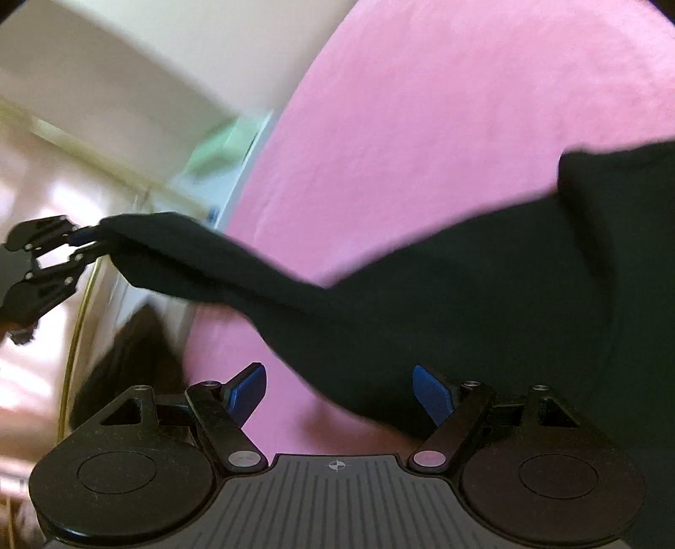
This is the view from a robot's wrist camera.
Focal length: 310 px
**what is distance of the spot at column 275, row 403 to the camera
[inches] Round it. Number only.**
10

**How far does the spot at column 371, row 416 lie from the point of view of this shot? [inches] Round it. Number only.**
7

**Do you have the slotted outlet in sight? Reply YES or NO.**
NO

**Of the black sweater at column 570, row 275 and the spot at column 597, row 338, is the latter farther from the camera? Reply YES or NO.**
NO

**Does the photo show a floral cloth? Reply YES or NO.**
NO

